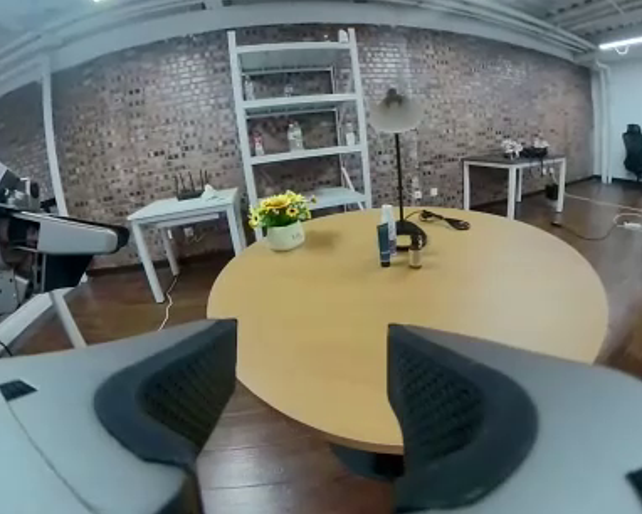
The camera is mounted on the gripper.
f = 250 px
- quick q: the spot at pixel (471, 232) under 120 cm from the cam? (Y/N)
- Y
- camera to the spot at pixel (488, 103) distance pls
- 259 cm
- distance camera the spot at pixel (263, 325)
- 50 cm
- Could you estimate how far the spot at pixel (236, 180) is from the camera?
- 240 cm
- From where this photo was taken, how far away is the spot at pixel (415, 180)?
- 279 cm
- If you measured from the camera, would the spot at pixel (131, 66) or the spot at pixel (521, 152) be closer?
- the spot at pixel (131, 66)
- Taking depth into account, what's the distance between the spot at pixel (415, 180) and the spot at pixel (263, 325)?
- 280 cm
